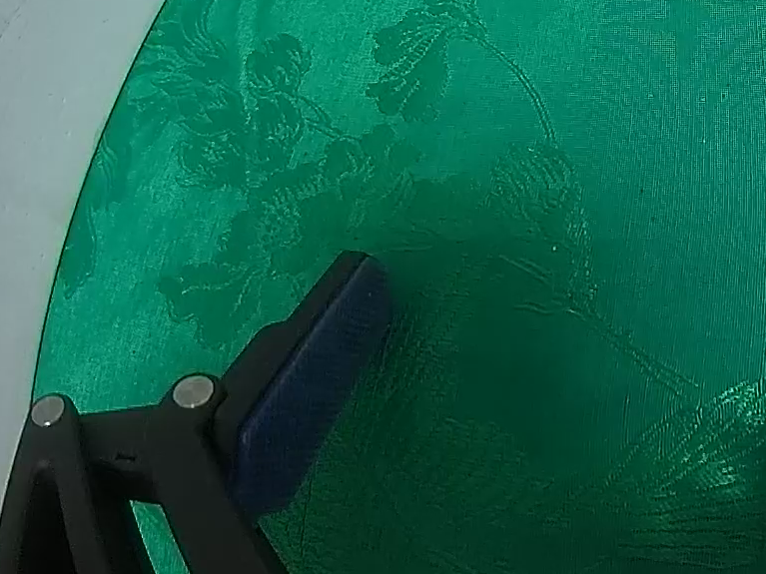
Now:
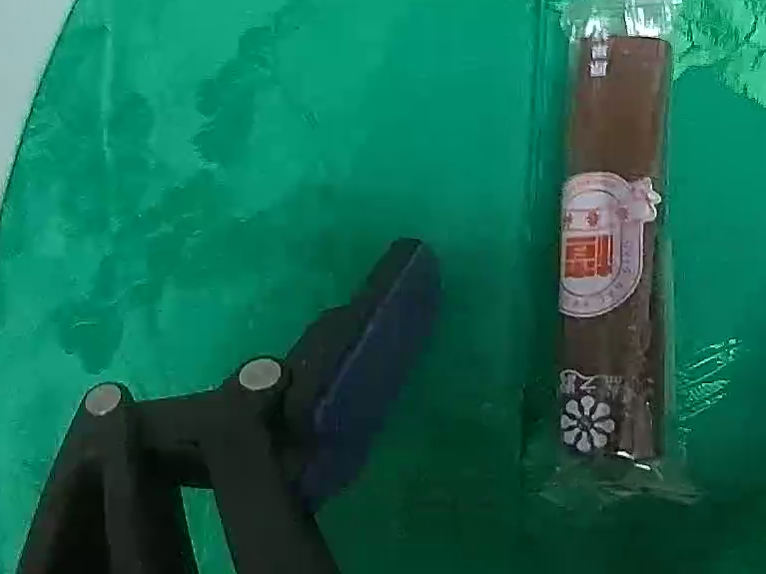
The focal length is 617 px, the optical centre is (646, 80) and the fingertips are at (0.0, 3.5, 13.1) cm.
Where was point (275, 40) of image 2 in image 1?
out of view
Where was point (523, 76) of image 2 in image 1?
[763, 48]
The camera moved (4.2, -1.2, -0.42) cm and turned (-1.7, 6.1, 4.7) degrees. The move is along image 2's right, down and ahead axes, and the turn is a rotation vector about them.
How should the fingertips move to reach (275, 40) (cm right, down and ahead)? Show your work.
Match in image 1: out of view, so can't triangulate
Depth ≈ 15.5 cm
Right of the camera ≈ -10.8 cm
Down from the camera ≈ -1.2 cm
Offset = (right, down, depth) − fingertips = (-10.8, -1.2, 15.5) − (0.0, 3.5, 13.1) = (-10.8, -4.7, 2.4) cm
Would closing now pinch that exact spot? no
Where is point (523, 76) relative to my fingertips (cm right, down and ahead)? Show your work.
Match in image 1: (763, 48)
Lens distortion: small
Without the rotation = (763, 48) rotated by (1.7, -6.1, -4.7) degrees = (693, 23)
Disparity in x = 693 − 523 = 170 px
Pixels from centre = 693 − 646 = 47 px
Depth = (focal length × move right − pixels from centre × move ahead) ÷ disparity = (617 × 4.2 − 47 × (-0.42)) ÷ 170 = (2591.4 − (-19.74)) ÷ 170 = 2611.14 ÷ 170 = 15.4 cm
Right of the camera = (x − centre x) × depth ÷ focal length = (523 − 646) × 15.4 ÷ 617 = -3.1 cm
Down from the camera = (y − centre y) × depth ÷ focal length = (76 − 80) × 15.4 ÷ 617 = -0.1 cm
Offset = (right, down, depth) − fingertips = (-3.1, -0.1, 15.4) − (0.0, 3.5, 13.1) = (-3.1, -3.6, 2.3) cm
Would closing now pinch that exact spot? no
